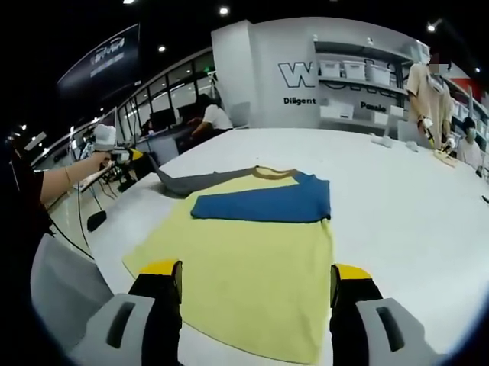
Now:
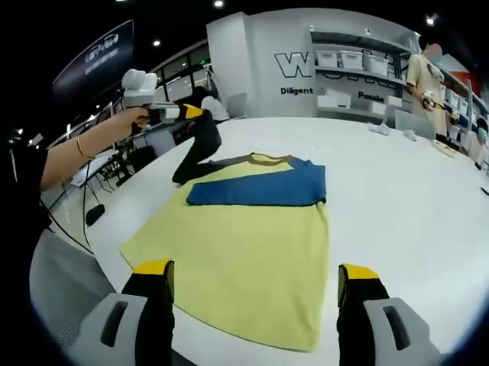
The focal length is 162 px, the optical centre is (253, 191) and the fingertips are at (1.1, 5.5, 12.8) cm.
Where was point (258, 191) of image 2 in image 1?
[263, 206]
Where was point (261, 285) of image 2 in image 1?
[266, 300]
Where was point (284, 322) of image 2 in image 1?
[287, 335]
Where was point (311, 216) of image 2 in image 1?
[316, 233]
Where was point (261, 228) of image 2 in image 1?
[266, 244]
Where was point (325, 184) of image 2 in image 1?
[329, 200]
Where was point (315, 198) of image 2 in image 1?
[320, 215]
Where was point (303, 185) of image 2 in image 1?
[308, 201]
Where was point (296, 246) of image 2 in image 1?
[301, 263]
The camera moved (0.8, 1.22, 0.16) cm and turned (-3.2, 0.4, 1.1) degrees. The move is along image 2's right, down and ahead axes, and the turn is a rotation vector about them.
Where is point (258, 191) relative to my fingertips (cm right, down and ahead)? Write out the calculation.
Match in image 1: (263, 206)
Lens distortion: small
Without the rotation = (263, 206) rotated by (3.2, -0.4, -1.1) degrees = (262, 197)
Shift in y = 197 - 191 = 6 px, too small to triangulate
Depth ~ 33.7 cm
Right of the camera = (x - centre x) * depth / focal length = (258 - 253) * 33.7 / 162 = 1.0 cm
Down from the camera = (y - centre y) * depth / focal length = (191 - 191) * 33.7 / 162 = 0.0 cm
From the fingertips = (right, down, depth) - fingertips = (1.0, 0.0, 33.7) - (1.1, 5.5, 12.8) = (-0.1, -5.5, 20.9) cm
If I closed now, would that point be between the fingertips? no
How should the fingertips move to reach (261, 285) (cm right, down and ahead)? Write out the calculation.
Match in image 1: (266, 300)
Lens distortion: too large to triangulate
Depth ~ 17.8 cm
Right of the camera ~ 1.0 cm
Down from the camera ~ 11.9 cm
From the fingertips = (right, down, depth) - fingertips = (1.0, 11.9, 17.8) - (1.1, 5.5, 12.8) = (-0.1, 6.4, 5.0) cm
If I closed now, would that point be between the fingertips? no
